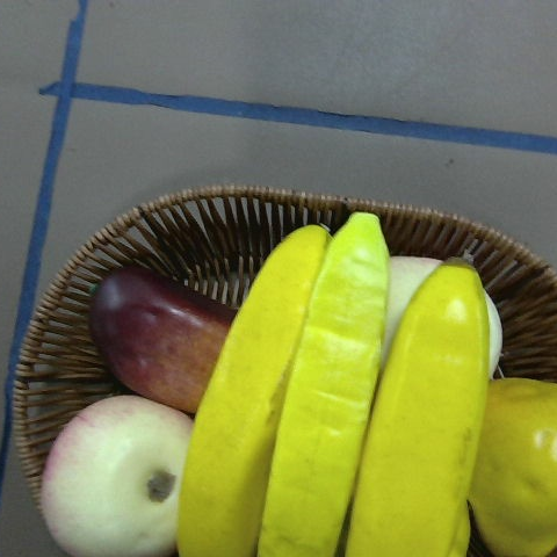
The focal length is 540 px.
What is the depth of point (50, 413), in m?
0.29
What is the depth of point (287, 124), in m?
0.33
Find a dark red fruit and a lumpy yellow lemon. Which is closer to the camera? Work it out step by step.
Dark red fruit: pixel (159, 337), depth: about 26.5 cm
Lumpy yellow lemon: pixel (541, 463), depth: about 22.5 cm
Compare the depths: 22.5 < 26.5
Answer: lumpy yellow lemon
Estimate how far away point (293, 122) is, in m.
0.33
